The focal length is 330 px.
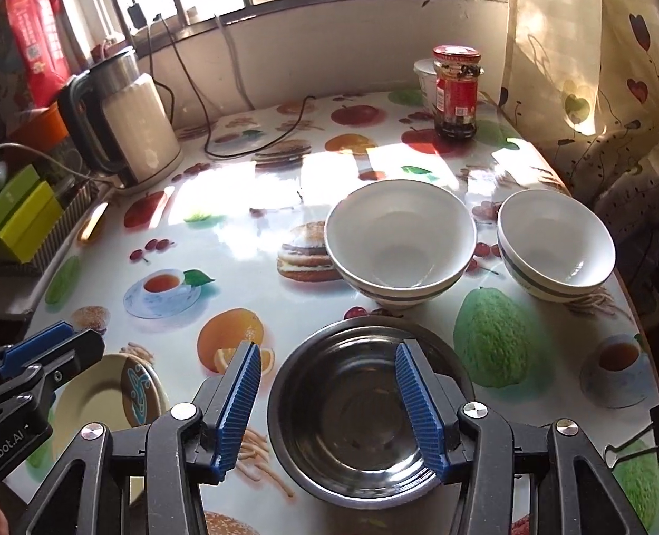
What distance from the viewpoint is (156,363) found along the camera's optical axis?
0.267 meters

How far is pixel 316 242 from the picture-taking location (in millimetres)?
334

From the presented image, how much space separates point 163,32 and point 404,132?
0.539 m

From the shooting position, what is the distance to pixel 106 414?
217 mm

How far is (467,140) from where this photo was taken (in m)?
0.418

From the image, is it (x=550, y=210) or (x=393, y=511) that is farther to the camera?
(x=550, y=210)

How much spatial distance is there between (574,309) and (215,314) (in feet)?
1.107

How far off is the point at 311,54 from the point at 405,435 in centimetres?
63.9

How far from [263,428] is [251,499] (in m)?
0.058

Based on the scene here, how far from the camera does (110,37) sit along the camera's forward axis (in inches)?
18.59

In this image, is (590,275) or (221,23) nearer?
(590,275)

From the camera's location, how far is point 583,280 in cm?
21.1

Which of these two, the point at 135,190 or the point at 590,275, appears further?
the point at 135,190

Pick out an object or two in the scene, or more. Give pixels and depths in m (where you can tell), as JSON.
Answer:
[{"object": "big white bowl", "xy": [400, 243], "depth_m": 0.267}, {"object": "small white bowl", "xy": [556, 245], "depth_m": 0.246}, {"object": "steel bowl", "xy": [358, 411], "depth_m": 0.217}, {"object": "curtain", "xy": [617, 64]}]

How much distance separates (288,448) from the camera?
0.178 metres

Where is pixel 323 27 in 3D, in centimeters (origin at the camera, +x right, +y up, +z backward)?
(-1.0, 45.7, -49.6)

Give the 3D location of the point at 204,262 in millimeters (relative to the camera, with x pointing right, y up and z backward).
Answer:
(-138, 6, -342)

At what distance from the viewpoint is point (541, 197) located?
24.6 cm
